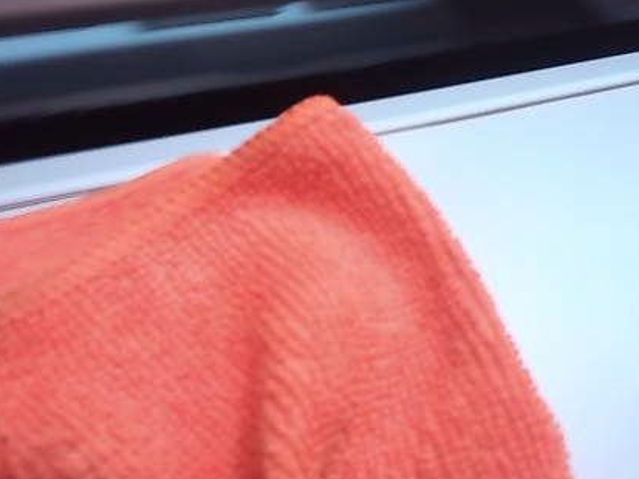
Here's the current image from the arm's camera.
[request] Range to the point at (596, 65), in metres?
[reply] 0.234 m, roughly.
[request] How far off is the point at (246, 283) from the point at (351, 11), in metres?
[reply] Best guess: 0.142 m.
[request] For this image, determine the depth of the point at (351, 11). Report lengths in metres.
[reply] Looks like 0.239 m.
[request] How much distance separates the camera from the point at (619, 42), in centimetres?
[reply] That's 24.4 cm.
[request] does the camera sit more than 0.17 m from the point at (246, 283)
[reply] Nope.
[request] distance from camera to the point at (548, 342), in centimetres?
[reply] Approximately 16.4 cm.
